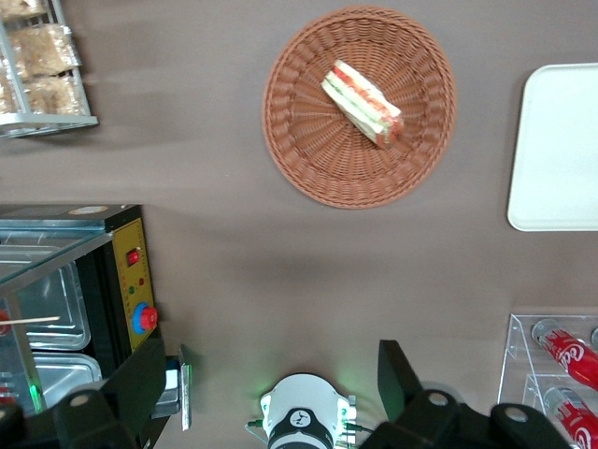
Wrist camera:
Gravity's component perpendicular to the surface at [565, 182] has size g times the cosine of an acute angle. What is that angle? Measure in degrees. approximately 0°
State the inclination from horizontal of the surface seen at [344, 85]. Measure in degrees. approximately 43°
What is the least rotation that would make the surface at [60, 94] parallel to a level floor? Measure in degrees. approximately 21°
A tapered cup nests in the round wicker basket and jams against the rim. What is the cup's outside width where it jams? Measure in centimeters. approximately 27.9 cm
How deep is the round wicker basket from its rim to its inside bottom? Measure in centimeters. approximately 4.6 cm
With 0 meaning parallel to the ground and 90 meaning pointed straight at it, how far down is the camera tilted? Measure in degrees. approximately 74°
